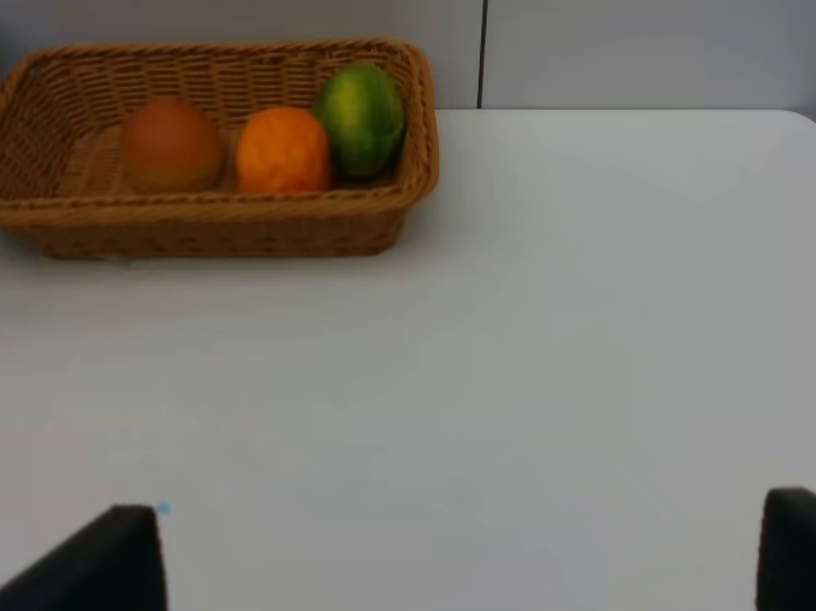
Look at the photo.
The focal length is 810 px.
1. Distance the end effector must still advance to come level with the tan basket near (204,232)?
0.391 m.
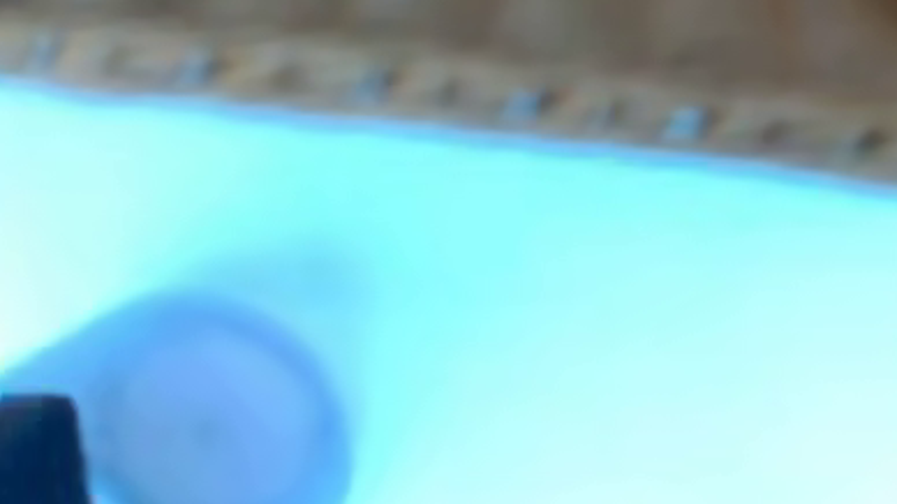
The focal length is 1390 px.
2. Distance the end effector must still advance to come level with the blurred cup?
0.131 m.
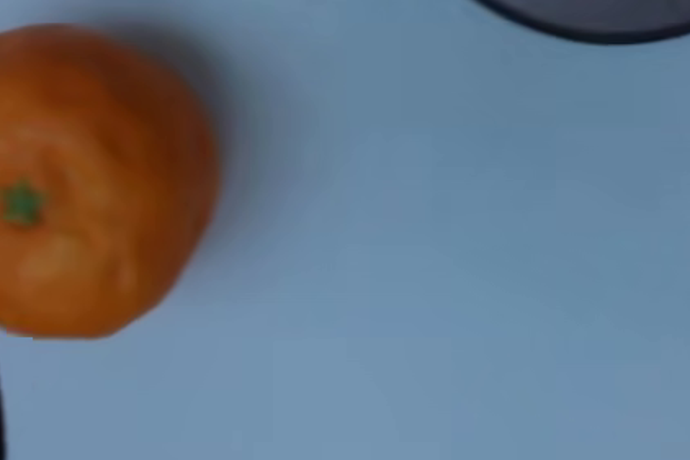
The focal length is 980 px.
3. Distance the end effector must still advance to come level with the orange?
0.089 m.
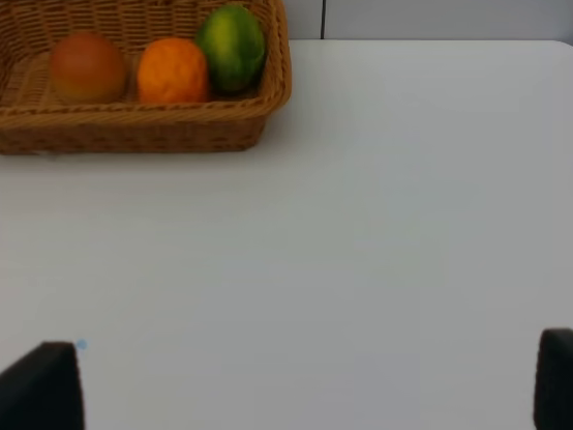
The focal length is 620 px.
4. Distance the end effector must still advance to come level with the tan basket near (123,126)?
0.381 m.
